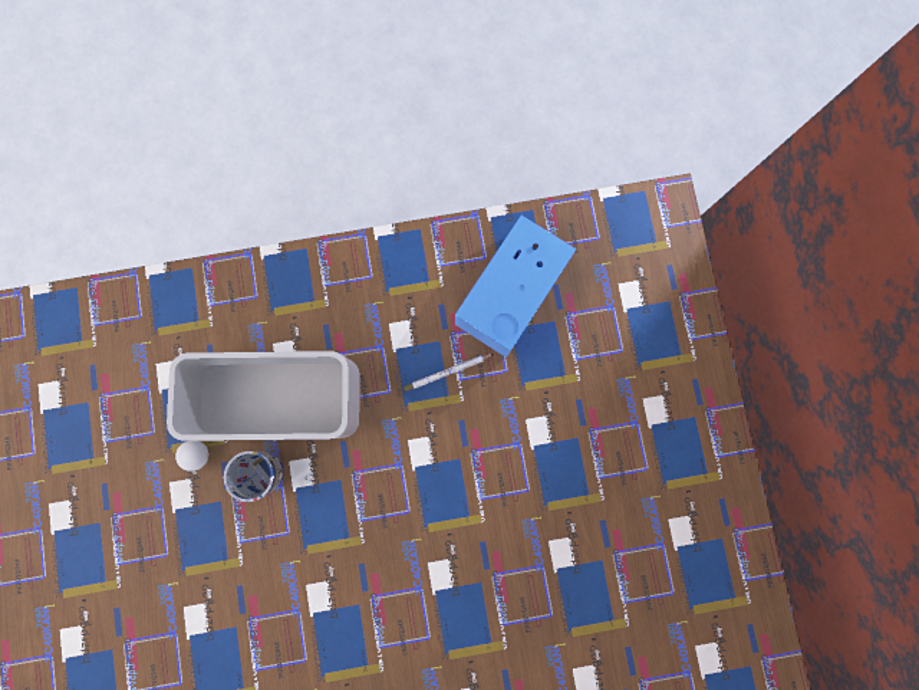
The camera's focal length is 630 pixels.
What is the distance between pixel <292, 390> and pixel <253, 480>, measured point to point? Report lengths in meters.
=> 0.130 metres.
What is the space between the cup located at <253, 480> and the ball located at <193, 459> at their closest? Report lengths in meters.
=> 0.045 metres.
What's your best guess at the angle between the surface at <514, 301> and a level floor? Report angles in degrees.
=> 0 deg.
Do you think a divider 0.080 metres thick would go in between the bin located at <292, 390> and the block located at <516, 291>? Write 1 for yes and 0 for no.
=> 1
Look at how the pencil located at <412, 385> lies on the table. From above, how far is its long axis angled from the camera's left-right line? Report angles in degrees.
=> 22 deg.
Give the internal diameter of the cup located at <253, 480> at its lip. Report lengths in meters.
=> 0.055 metres.
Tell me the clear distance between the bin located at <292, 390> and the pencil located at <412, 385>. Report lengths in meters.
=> 0.060 metres.
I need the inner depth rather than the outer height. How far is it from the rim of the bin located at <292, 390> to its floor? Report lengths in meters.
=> 0.081 metres.
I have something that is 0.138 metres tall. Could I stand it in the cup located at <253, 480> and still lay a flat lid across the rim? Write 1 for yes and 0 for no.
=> 0
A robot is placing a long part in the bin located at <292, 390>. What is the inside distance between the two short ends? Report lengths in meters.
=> 0.206 metres.
